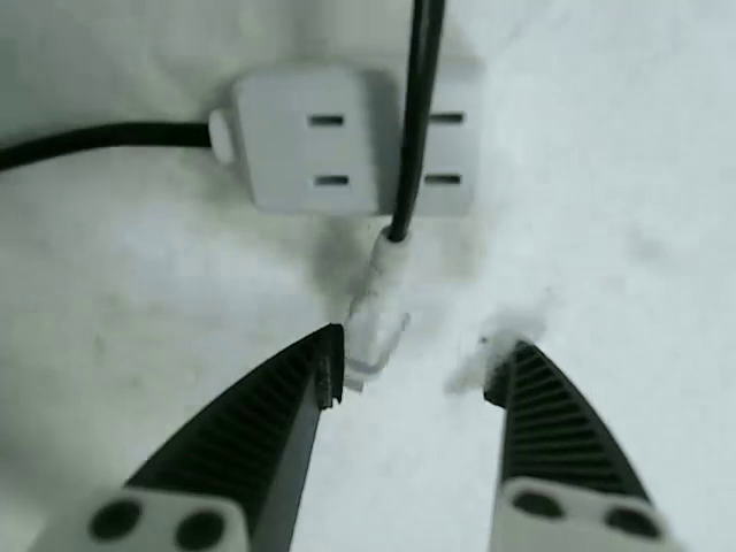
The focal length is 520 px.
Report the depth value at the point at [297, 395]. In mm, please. Maybe 106 mm.
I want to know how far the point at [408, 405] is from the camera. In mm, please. Maybe 157 mm.
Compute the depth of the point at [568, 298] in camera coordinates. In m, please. The point at [568, 298] sits about 0.136 m away.
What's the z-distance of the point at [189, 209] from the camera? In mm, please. I'd estimate 128 mm.
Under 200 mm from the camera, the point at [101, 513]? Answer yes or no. Yes
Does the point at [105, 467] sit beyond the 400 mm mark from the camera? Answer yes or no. No
